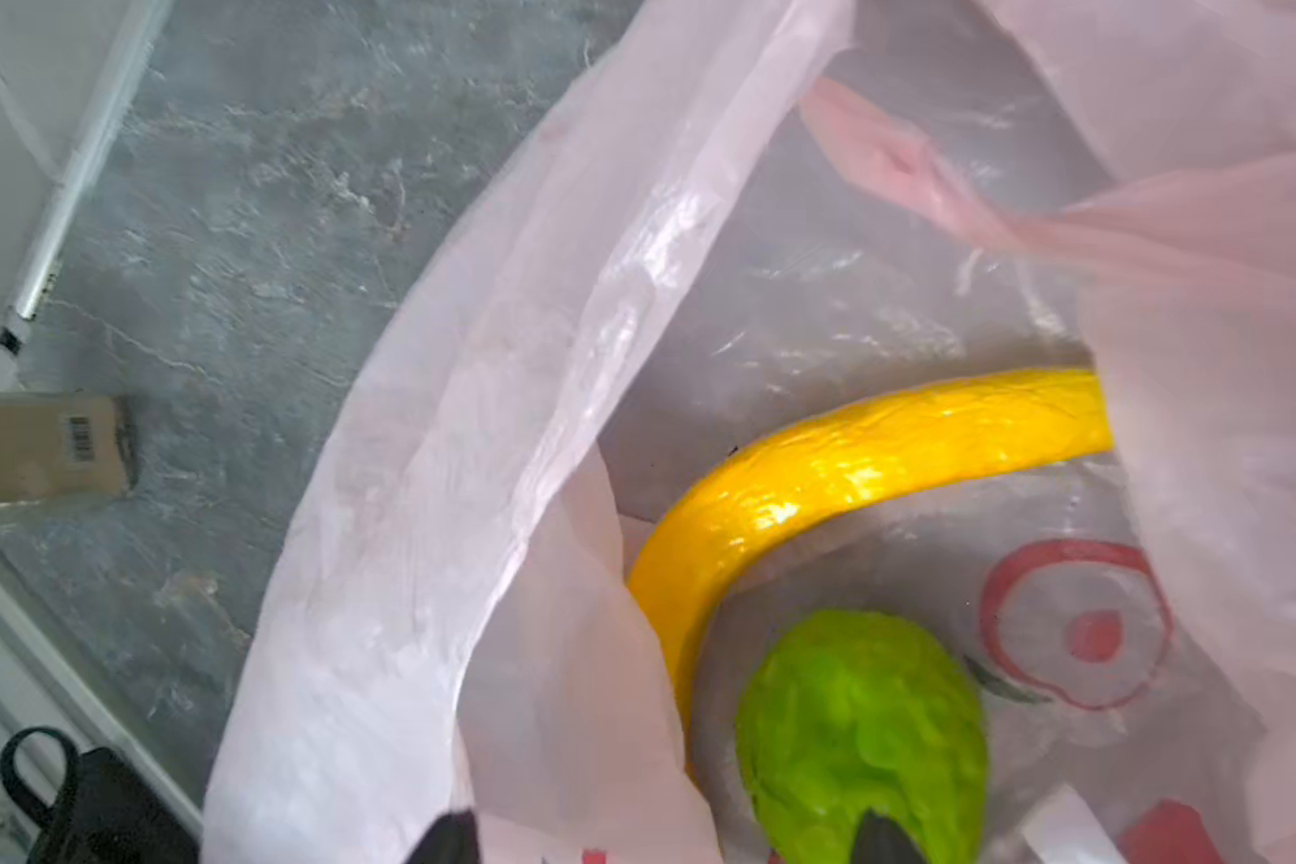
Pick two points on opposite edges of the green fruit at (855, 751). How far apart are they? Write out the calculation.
True span ≈ 6.4 cm
Edges: (740, 770), (985, 730)
Apparent span = √((985 − 740)² + (770 − 730)²) = 248 px
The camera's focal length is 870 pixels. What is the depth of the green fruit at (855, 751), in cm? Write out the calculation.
Depth = focal length × true span / apparent span = 870 × 6.4 / 248 = 22.5 cm
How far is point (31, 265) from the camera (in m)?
0.433
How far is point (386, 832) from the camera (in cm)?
18.5
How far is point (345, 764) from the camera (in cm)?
18.4
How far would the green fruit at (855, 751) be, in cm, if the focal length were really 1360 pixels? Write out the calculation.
Depth = focal length × true span / apparent span = 1360 × 6.4 / 248 = 35.1 cm
